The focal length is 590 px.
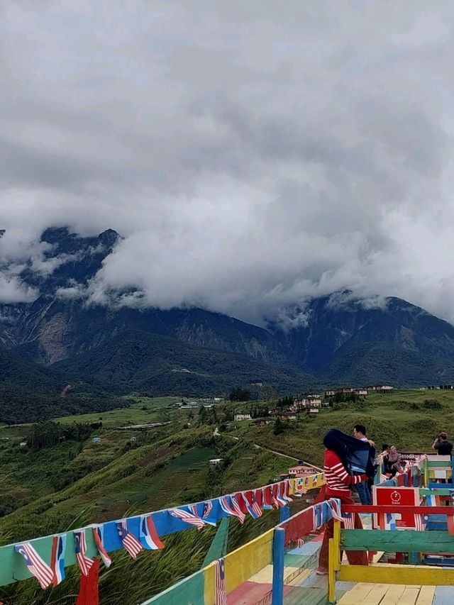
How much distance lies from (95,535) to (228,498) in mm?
2382

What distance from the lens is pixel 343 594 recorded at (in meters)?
4.61

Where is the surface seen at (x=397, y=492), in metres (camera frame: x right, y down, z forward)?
(2.03, 2.26, 6.96)

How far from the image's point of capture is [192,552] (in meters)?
6.52

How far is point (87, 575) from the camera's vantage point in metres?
3.59

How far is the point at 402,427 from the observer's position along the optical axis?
64125 millimetres

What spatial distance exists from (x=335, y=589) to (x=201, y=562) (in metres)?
2.12

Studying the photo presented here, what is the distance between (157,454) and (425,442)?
1390 inches

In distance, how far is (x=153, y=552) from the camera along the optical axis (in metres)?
5.97

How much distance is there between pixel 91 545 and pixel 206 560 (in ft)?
7.11

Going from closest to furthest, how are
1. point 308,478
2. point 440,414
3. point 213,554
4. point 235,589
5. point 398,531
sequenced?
1. point 235,589
2. point 398,531
3. point 213,554
4. point 308,478
5. point 440,414

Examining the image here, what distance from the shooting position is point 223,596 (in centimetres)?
267

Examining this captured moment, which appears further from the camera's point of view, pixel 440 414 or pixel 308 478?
pixel 440 414

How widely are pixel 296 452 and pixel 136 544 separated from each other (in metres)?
59.3

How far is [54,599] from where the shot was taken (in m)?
4.78

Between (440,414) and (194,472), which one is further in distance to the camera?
(440,414)

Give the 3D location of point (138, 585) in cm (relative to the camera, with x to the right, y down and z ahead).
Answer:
(-81, 260, 538)

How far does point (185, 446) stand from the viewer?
255ft

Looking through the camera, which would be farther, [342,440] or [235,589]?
[342,440]

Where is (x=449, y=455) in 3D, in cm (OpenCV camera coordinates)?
(438, 302, 1152)

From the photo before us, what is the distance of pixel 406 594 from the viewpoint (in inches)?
186

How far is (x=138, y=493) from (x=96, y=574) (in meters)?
56.8

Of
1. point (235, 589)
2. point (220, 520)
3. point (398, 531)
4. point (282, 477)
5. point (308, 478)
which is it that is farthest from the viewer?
point (282, 477)
